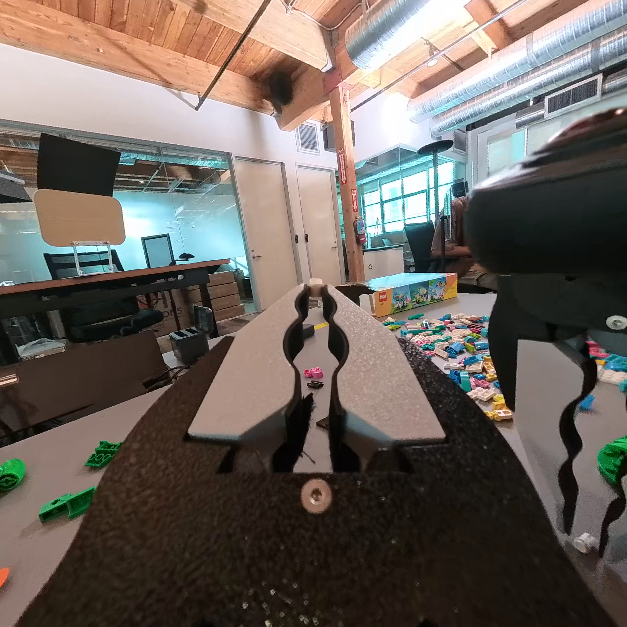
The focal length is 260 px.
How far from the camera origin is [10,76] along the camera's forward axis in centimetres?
246.1

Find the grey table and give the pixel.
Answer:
(477, 423)

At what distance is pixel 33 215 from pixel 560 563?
4073mm

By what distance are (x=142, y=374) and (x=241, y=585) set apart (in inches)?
19.63

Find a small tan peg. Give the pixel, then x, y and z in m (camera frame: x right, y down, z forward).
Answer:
(315,283), at (0.001, -0.016, 0.141)

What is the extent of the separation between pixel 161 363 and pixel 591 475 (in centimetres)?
53.9

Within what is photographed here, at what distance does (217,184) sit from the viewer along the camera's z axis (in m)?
3.898

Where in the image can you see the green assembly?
[614,464]

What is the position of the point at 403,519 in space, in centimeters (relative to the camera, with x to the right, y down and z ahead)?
(1.6, 3.7, 4.7)

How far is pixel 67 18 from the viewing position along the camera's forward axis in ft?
8.535

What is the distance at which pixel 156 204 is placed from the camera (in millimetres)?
3405

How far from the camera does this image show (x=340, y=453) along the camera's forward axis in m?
0.211

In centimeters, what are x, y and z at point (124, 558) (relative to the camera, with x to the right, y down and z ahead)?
(-3.0, 3.9, 4.2)

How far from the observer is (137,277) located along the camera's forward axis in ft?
4.922

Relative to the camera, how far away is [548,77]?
3.689 m

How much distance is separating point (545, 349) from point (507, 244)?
94 millimetres

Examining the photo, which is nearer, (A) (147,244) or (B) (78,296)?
(B) (78,296)

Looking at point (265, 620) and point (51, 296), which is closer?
point (265, 620)

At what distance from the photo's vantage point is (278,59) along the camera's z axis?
3575mm

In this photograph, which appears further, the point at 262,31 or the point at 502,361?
the point at 262,31
